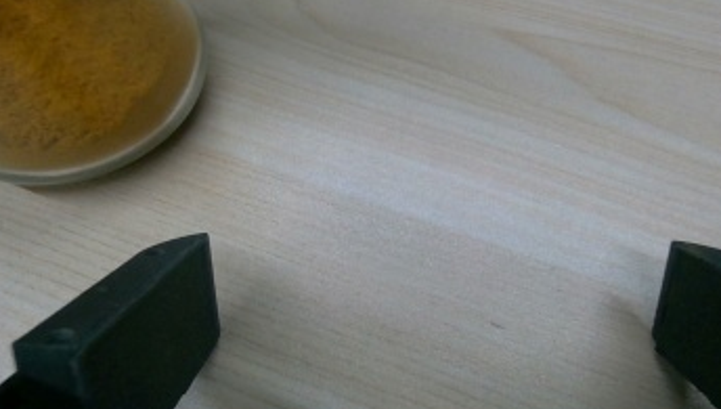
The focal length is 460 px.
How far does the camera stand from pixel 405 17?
16.7 centimetres

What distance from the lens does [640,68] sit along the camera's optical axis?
150 millimetres

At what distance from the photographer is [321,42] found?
0.16m

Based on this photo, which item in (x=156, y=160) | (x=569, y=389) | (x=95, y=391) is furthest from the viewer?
(x=156, y=160)

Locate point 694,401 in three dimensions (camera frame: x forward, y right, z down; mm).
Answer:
(99, 78, 46)

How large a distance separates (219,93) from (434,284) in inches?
3.70

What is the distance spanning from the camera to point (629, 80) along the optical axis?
0.485 ft

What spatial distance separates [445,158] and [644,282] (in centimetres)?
6.4

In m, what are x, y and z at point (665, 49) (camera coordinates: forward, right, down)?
(0.153, 0.106, -0.054)

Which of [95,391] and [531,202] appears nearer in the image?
[95,391]

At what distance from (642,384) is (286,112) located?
0.12m

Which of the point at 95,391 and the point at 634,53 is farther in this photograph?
the point at 634,53

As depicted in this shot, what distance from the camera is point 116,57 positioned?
0.12 m

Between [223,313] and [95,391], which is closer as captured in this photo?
[95,391]

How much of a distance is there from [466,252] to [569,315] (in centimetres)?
3.0

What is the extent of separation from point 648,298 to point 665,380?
0.066 feet

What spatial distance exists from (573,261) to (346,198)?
0.212ft

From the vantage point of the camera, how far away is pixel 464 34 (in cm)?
16.1

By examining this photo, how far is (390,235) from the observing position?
0.410ft

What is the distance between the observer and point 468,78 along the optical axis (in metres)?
0.15

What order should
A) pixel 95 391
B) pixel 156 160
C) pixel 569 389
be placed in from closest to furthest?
pixel 95 391
pixel 569 389
pixel 156 160

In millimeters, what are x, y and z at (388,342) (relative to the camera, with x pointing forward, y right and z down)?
(111, 7, 34)

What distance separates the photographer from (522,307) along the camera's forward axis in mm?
113
